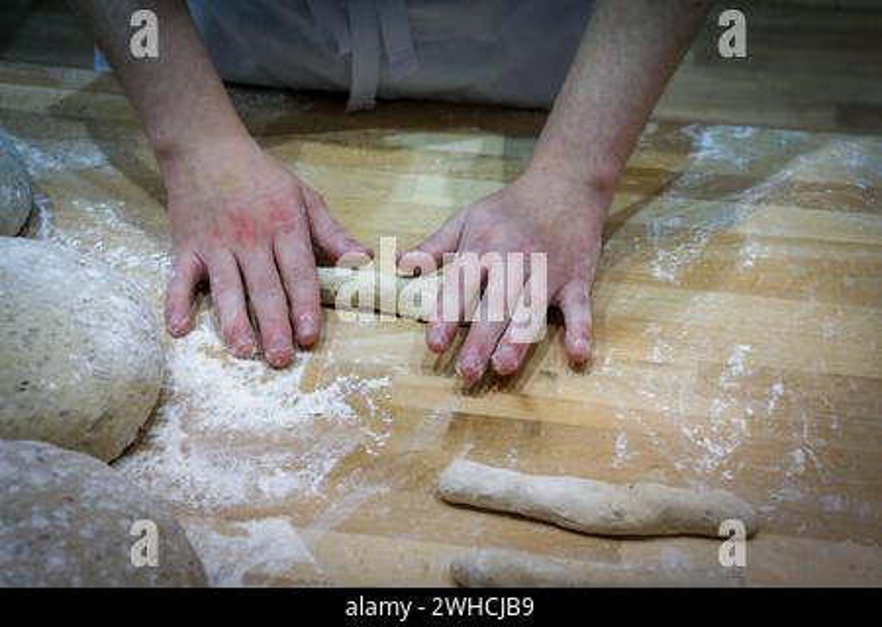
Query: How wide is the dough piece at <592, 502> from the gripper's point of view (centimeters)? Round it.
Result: Roughly 3 centimeters.
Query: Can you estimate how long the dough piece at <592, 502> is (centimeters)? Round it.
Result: Roughly 23 centimeters.
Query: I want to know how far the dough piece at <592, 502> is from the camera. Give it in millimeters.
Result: Roughly 997 millimeters.
